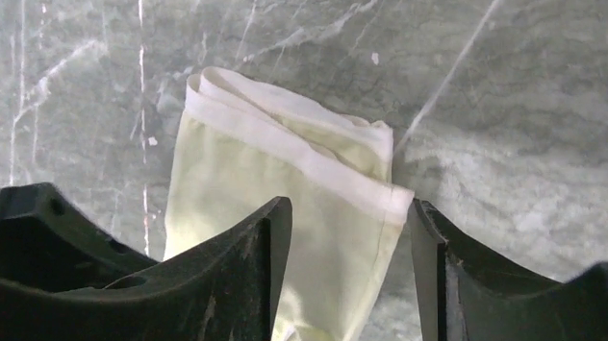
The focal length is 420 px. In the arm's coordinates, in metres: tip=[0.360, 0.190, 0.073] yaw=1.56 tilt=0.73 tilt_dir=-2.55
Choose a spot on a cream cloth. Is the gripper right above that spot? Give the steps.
Cream cloth: at (267, 147)
Going straight down, the gripper lands at: (415, 161)
Offset right in the image ≈ -0.077 m
Offset up in the image ≈ 0.001 m
Image right, in the arm's axes = (cos(yaw), sin(yaw)) = (cos(1.56), sin(1.56)) = (0.011, 1.000)
Image up, in the arm's axes = (-sin(yaw), cos(yaw)) = (-1.000, 0.011)
Move = offset right × image right + offset up × image up = -0.077 × (0.011, 1.000) + 0.001 × (-1.000, 0.011) = (-0.002, -0.077) m
Target = tip + move = (0.360, 0.190) + (-0.002, -0.077) = (0.358, 0.113) m
Length of the move = √((-0.002)² + (-0.077)²) = 0.077 m
Lined up (within 0.02 m)? 0.077 ≥ 0.02, so no
